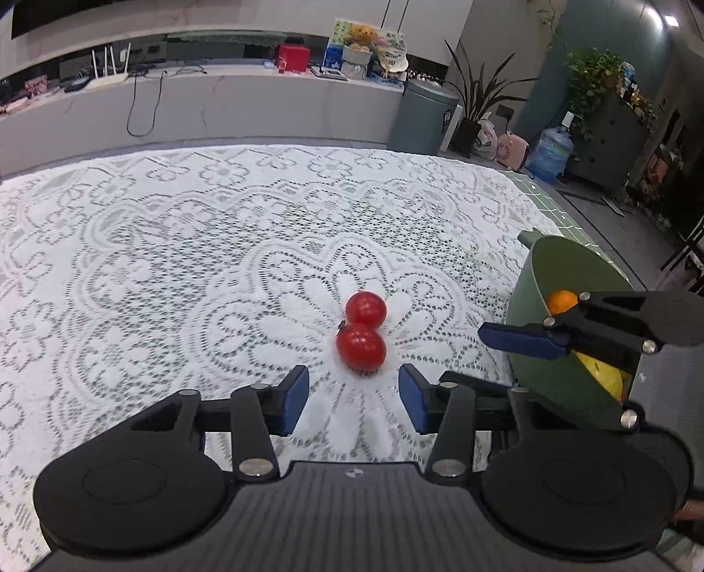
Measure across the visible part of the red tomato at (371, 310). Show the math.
Real span ≈ 2.9 cm
Edges: (346, 303), (386, 314)
Span in pixels = √((386 − 346)² + (314 − 303)²) = 41 px
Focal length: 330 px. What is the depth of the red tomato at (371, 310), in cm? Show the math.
Depth = focal length × real span / span in pixels = 330 × 2.9 / 41 = 23.3 cm
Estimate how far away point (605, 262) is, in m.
0.270
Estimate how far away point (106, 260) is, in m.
0.221
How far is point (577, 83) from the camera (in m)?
1.661
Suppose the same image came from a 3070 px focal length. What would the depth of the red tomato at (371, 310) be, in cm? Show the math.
Depth = focal length × real span / span in pixels = 3070 × 2.9 / 41 = 217.1 cm
